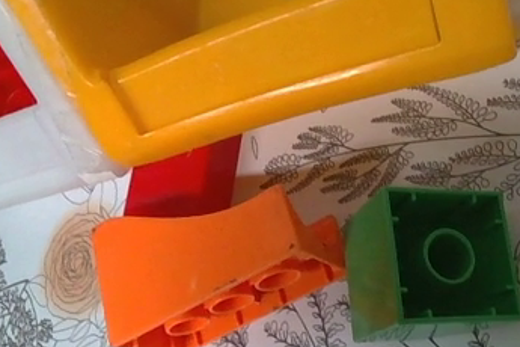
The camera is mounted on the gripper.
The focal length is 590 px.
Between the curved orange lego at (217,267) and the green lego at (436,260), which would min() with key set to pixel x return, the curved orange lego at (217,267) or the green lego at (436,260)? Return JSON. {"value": "the curved orange lego"}
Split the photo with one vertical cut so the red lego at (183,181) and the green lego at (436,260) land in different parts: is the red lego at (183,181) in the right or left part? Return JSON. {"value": "left"}
